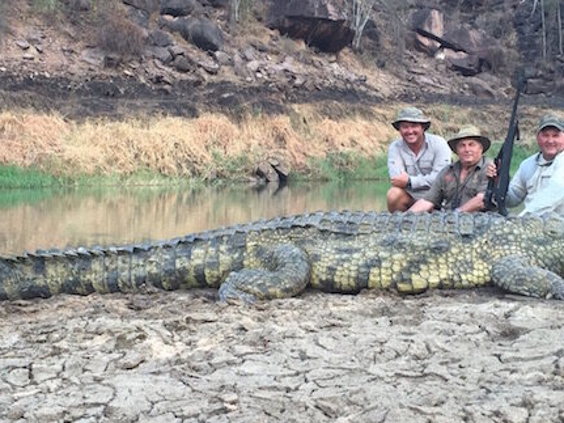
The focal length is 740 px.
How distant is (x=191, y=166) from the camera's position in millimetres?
18412

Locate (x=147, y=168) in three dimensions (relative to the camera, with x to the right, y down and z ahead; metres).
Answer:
(-3.20, -1.03, 17.70)

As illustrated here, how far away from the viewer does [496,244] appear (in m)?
5.16

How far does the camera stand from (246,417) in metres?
2.57

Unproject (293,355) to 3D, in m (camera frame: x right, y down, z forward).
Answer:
(0.05, 0.64, 3.34)

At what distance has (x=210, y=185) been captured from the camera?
57.4 feet

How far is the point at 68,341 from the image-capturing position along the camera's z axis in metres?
3.75

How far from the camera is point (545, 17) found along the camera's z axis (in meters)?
35.4

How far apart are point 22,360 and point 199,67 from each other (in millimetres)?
21319

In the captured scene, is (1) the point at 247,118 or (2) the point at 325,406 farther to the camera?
(1) the point at 247,118

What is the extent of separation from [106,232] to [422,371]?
6576mm

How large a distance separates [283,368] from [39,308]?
243 cm

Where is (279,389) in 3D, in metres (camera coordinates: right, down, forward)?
(-0.01, 0.68, 2.87)

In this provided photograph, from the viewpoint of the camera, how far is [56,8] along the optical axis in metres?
23.9

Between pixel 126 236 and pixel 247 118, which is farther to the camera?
pixel 247 118

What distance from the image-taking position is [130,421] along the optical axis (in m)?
2.61

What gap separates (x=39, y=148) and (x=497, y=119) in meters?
16.2

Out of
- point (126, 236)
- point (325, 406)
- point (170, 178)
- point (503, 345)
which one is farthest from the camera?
point (170, 178)

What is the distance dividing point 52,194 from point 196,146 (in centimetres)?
534

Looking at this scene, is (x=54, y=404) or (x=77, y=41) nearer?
(x=54, y=404)

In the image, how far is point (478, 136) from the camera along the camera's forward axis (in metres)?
6.37

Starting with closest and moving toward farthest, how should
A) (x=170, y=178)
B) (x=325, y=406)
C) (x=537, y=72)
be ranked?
(x=325, y=406) < (x=170, y=178) < (x=537, y=72)

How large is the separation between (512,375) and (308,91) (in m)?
22.4
